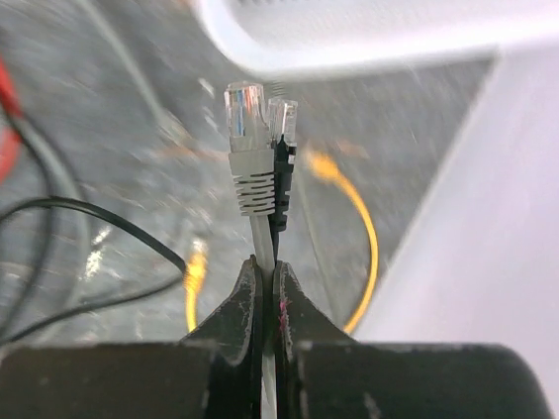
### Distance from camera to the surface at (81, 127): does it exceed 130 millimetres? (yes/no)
yes

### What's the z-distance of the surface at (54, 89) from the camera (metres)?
0.239 metres

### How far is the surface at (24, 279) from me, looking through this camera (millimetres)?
265 millimetres

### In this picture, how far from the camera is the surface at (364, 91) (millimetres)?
320 millimetres

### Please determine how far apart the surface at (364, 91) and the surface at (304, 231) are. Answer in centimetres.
12.7 centimetres

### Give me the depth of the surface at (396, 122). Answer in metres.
0.340 metres

